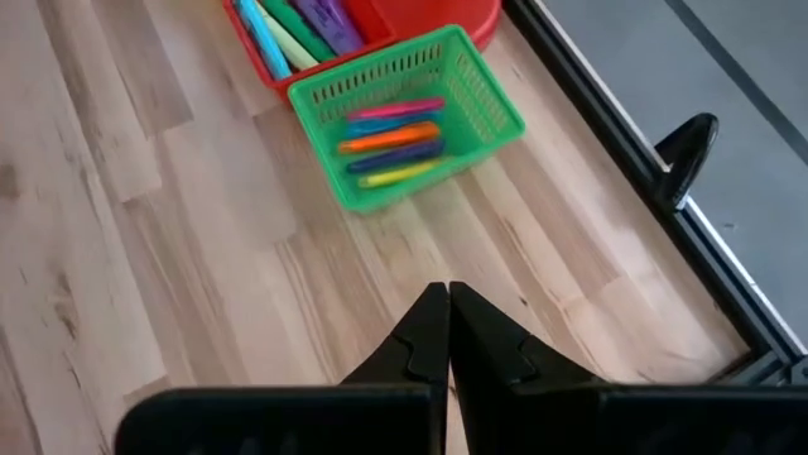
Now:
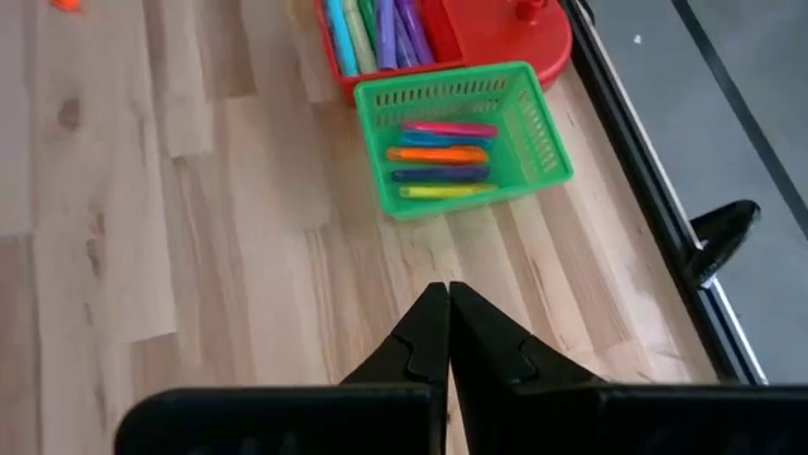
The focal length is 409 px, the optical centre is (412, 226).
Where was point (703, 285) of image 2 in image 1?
[678, 206]
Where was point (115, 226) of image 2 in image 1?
[80, 284]
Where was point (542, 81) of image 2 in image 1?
[477, 41]
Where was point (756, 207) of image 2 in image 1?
[714, 119]
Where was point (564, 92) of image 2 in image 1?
[503, 46]
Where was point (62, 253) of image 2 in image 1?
[32, 324]
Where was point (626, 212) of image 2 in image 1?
[589, 152]
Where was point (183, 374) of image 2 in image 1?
hidden
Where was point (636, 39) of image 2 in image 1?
out of view
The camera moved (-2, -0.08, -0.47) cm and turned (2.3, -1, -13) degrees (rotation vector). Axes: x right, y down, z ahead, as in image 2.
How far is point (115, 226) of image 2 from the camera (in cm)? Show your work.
Match in image 1: (80, 284)
Lens distortion: small
With the camera's turn undone = (80, 284) rotated by (-2.3, 1, 13) degrees = (84, 225)
Shift in x = 84 − 115 = -31 px
Pixels from centre = 84 − 412 = -328 px
Depth = (focal length × move right − pixels from centre × move ahead) ÷ shift = (409 × (-2) − (-328) × (-0.47)) ÷ (-31) = (-818 − 154.16) ÷ (-31) = -972.16 ÷ (-31) = 31.4 cm
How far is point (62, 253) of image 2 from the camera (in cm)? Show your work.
Match in image 1: (32, 324)
Lens distortion: small
With the camera's turn undone = (32, 324) rotated by (-2.3, 1, 13) degrees = (29, 253)
Shift in x = 29 − 62 = -33 px
Pixels from centre = 29 − 412 = -383 px
Depth = (focal length × move right − pixels from centre × move ahead) ÷ shift = (409 × (-2) − (-383) × (-0.47)) ÷ (-33) = (-818 − 180.01) ÷ (-33) = -998.01 ÷ (-33) = 30.2 cm
